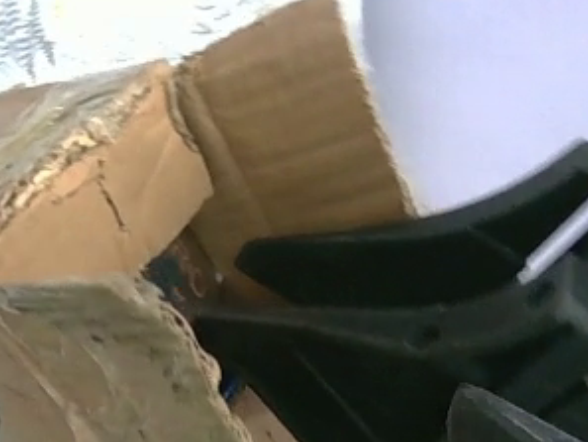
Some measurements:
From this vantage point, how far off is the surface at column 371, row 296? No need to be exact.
The surface at column 371, row 296 is at a depth of 27 centimeters.
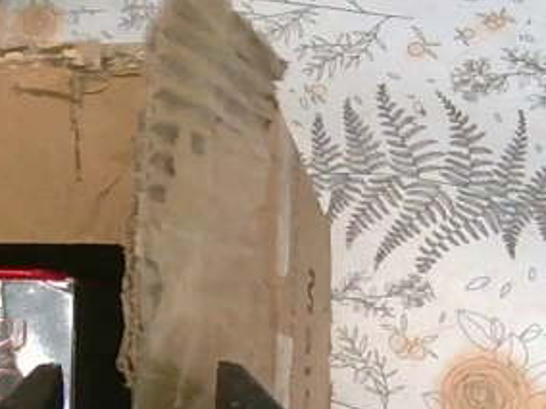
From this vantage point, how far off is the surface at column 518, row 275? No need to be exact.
The surface at column 518, row 275 is at a depth of 40 centimeters.
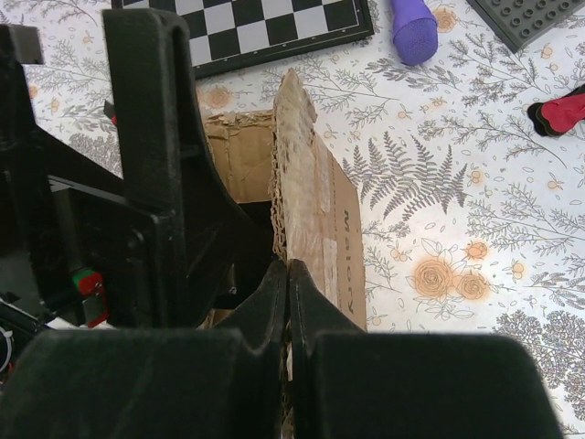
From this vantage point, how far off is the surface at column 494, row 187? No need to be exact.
The surface at column 494, row 187 is at a depth of 39 centimeters.
